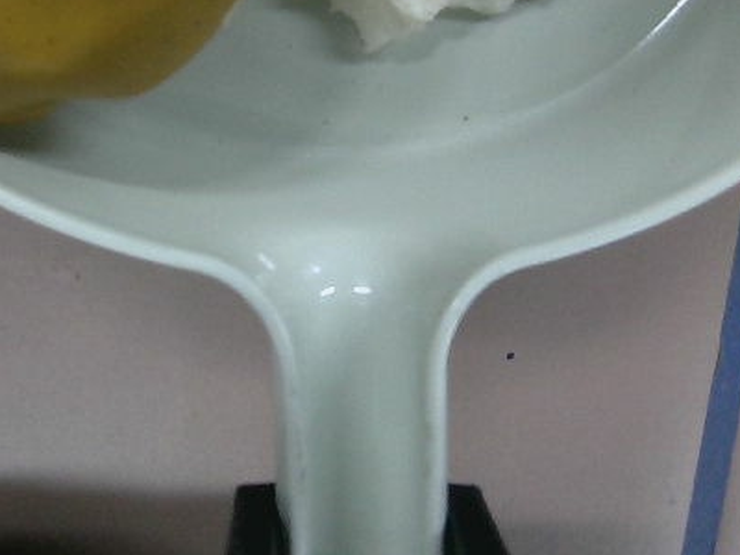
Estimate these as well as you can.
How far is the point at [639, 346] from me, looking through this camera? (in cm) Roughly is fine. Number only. 24
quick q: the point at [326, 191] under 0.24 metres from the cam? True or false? true
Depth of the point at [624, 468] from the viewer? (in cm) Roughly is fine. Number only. 25
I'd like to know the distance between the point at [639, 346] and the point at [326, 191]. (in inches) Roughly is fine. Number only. 4
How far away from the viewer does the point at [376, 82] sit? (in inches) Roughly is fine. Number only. 8
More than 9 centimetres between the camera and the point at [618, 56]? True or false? true
